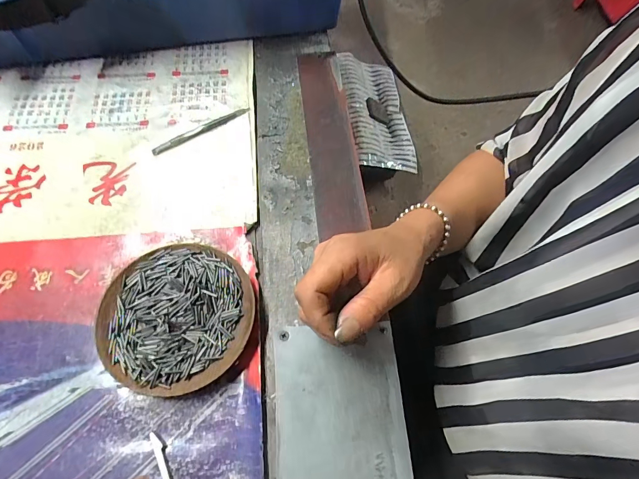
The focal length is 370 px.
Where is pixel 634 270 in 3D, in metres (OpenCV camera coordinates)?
(0.190, 0.019, 0.222)

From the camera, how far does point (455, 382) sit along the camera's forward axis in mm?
352

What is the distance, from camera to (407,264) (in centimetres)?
26.4

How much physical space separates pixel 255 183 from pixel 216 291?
0.118 meters

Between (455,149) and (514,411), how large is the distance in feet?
3.650

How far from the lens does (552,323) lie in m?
0.267

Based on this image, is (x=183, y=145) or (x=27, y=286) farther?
(x=183, y=145)

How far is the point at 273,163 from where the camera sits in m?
0.371

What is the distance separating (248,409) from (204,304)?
0.289ft

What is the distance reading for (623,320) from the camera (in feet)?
0.749

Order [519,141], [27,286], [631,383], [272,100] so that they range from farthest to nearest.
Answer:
[272,100]
[519,141]
[27,286]
[631,383]

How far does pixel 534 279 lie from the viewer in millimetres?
274

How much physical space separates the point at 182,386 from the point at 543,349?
27.0 centimetres

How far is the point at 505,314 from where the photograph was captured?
0.304m

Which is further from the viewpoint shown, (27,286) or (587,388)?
(27,286)

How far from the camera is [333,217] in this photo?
34.8cm

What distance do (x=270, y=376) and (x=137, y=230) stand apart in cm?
17.6

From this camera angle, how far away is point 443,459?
0.338m

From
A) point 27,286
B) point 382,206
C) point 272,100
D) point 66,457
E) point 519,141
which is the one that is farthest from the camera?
point 382,206

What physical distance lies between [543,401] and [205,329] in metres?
0.254

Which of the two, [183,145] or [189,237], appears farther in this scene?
[183,145]

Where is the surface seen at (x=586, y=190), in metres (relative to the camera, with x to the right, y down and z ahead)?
(0.194, -0.035, 0.267)

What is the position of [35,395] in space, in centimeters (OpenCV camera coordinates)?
(-21.0, 11.5, 27.2)
